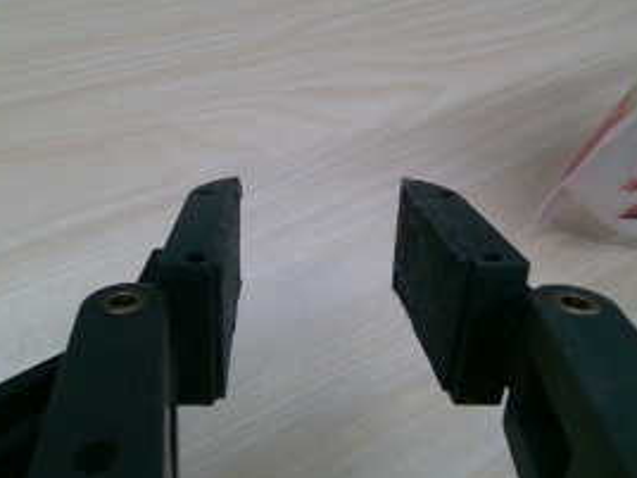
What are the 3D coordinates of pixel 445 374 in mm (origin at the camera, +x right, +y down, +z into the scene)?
(21, 23, 90)

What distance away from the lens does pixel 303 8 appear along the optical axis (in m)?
0.252

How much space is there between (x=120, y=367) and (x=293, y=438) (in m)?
0.089

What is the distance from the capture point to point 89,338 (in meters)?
0.066

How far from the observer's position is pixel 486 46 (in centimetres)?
26.1

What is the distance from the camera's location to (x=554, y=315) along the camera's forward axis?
2.94 inches

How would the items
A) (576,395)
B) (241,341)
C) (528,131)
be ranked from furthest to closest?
1. (528,131)
2. (241,341)
3. (576,395)

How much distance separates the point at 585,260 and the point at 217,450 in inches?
5.69

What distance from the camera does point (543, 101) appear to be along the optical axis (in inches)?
9.59

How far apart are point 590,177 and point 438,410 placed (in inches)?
3.35

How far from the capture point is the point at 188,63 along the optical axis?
8.50 inches

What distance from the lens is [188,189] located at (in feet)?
0.589

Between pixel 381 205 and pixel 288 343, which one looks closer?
pixel 288 343

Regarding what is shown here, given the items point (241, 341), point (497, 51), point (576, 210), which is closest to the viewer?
point (241, 341)

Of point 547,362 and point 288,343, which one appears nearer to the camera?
point 547,362

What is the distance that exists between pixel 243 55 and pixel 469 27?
0.123 meters

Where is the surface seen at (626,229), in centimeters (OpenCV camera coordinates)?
(10.6, -0.3, 18.5)

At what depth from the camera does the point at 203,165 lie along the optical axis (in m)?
0.186

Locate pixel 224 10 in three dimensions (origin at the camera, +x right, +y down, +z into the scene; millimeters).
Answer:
(-45, -109, 241)

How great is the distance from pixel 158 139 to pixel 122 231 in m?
0.043

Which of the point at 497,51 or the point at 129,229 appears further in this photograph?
the point at 497,51

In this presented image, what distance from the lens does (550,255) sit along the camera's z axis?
0.629 feet
